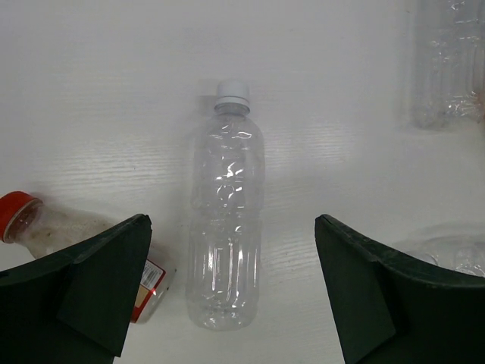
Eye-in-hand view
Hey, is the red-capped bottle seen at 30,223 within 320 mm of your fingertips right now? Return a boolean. true
